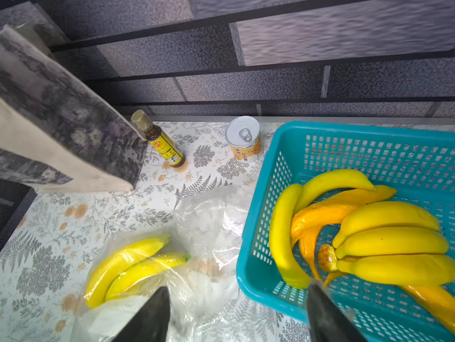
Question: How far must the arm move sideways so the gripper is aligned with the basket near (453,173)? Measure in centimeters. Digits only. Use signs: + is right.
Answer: 32.4

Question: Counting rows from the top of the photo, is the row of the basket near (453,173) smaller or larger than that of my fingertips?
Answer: smaller

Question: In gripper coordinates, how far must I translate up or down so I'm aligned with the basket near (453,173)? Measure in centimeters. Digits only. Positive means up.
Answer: -3.6

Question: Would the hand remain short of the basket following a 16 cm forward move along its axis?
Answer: yes

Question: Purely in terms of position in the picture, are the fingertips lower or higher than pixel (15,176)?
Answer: lower

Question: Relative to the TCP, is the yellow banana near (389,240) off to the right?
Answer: yes

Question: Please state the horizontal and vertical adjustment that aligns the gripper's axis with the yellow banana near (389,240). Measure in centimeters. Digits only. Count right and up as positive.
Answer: [18.9, -8.4]

